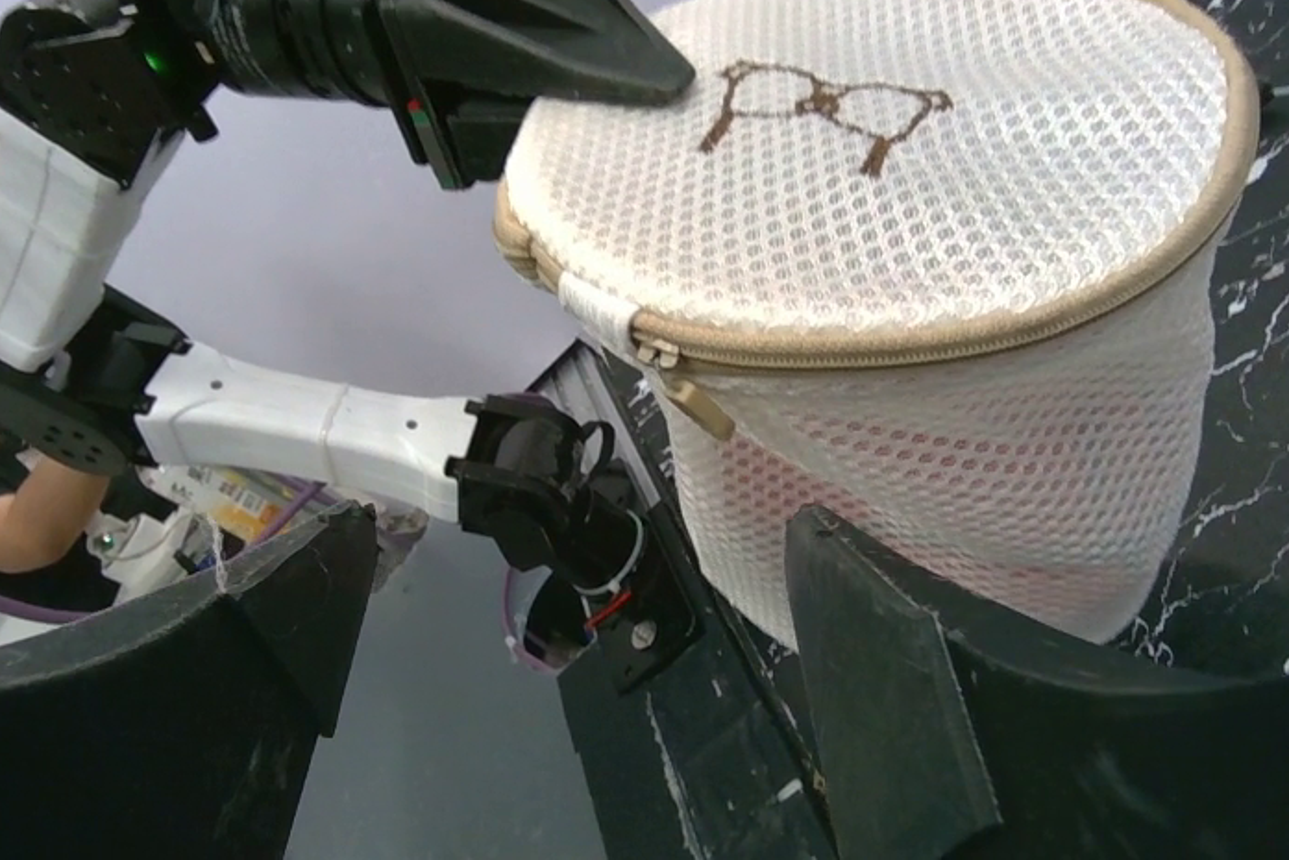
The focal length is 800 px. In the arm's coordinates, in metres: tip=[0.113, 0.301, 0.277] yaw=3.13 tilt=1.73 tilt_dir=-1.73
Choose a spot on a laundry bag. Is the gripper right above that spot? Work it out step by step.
Laundry bag: at (884, 245)
Spot straight below the gripper: below the image
Offset right in the image ≈ 0.071 m
Offset up in the image ≈ 0.035 m
Image right, in the arm's axes = (cos(yaw), sin(yaw)) = (cos(3.13), sin(3.13)) = (-1.000, 0.012)
Image up, in the arm's axes = (-sin(yaw), cos(yaw)) = (-0.012, -1.000)
Move = offset right · image right + offset up · image up = 0.071 · (-1.000, 0.012) + 0.035 · (-0.012, -1.000) = (-0.071, -0.034) m
Goal = tip + move = (0.113, 0.301) + (-0.071, -0.034) = (0.042, 0.267) m
Length of the move = √((-0.071)² + (-0.034)²) = 0.079 m
Lined up (within 0.02 m)? 0.079 ≥ 0.02, so no
